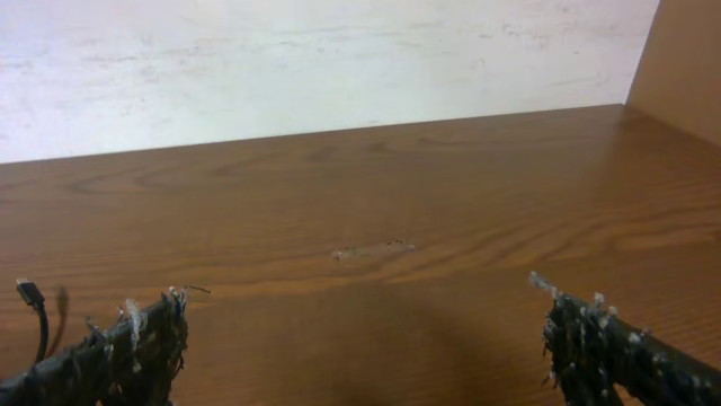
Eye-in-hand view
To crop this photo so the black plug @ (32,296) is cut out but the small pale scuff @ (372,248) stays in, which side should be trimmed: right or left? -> Left
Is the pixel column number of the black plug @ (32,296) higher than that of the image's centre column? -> No
